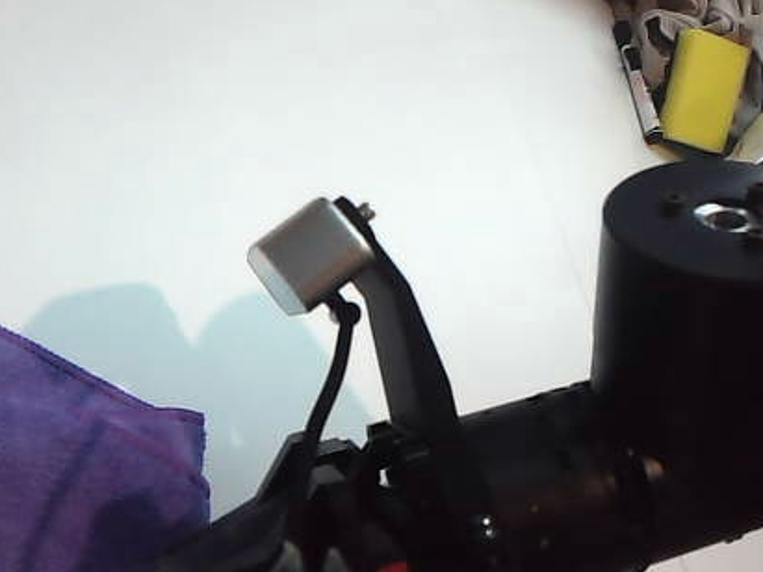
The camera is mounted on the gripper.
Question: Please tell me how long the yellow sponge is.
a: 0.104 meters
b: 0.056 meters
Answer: a

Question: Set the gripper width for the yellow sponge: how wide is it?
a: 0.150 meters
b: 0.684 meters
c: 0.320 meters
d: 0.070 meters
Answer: d

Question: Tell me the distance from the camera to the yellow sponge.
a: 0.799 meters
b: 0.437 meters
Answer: a

